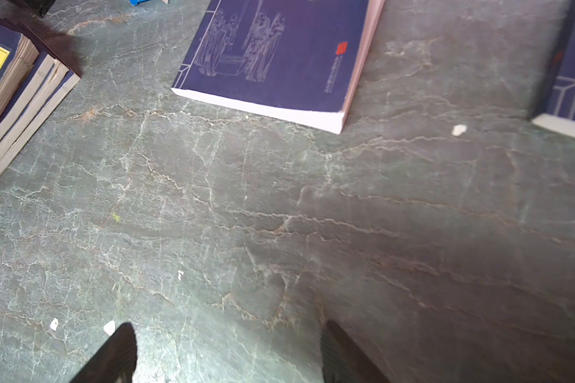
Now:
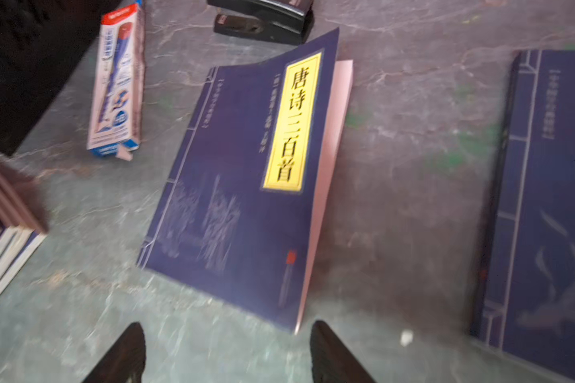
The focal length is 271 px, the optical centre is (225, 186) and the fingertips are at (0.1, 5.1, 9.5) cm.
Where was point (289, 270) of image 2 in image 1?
[338, 61]
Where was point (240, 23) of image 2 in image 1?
out of view
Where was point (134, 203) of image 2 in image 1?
[170, 41]
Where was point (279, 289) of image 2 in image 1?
[326, 78]
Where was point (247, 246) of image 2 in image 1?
[292, 51]
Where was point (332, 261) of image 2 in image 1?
[381, 70]
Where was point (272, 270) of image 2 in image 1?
[319, 65]
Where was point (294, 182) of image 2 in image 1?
out of view
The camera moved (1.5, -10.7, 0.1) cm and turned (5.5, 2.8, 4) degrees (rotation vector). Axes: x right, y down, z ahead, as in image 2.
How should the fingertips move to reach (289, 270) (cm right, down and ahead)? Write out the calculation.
Match in image 1: (338, 61)
Lens distortion: small
Corrected for the turn = (338, 61) rotated by (-5.5, -2.8, -4) degrees = (311, 87)
Parallax in y = 87 - 270 = -183 px
Pixels from centre = 87 - 186 = -99 px
Depth = (focal length * move down - pixels from centre * move ahead) / parallax = (271 * (-10.7) - (-99) * 0.1) / (-183) = (-2899.7 - (-9.9)) / (-183) = -2889.8 / (-183) = 15.8 cm
Right of the camera ~ 3.7 cm
Down from the camera ~ 4.6 cm
Offset = (right, down, depth) - fingertips = (3.7, 4.6, 15.8) - (0.1, 5.1, 9.5) = (3.6, -0.5, 6.3) cm
Is that point where the fingertips would close? no
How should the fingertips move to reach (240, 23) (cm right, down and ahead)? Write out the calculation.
Match in image 1: out of view, so can't triangulate
Depth by eye ~ 27.1 cm
Right of the camera ~ 1.5 cm
Down from the camera ~ -15.2 cm
Offset = (right, down, depth) - fingertips = (1.5, -15.2, 27.1) - (0.1, 5.1, 9.5) = (1.4, -20.3, 17.6) cm
Is that point where the fingertips would close? no
